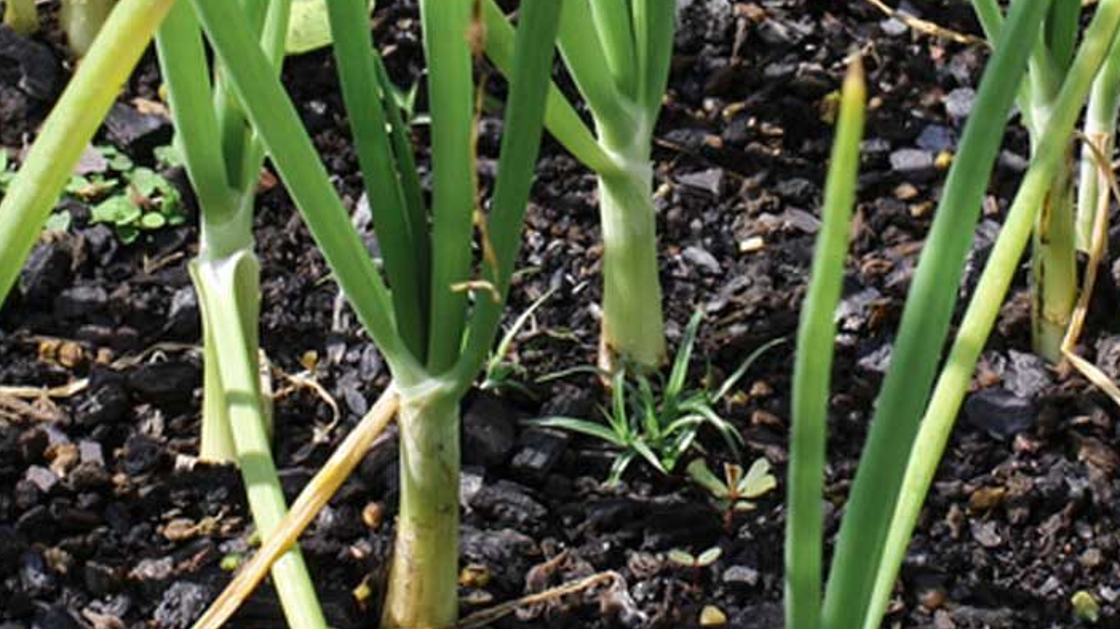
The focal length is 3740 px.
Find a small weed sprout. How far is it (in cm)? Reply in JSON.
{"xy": [660, 414], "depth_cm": 74.5}
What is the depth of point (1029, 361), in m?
0.763
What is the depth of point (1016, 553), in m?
0.726
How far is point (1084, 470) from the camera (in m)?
0.741
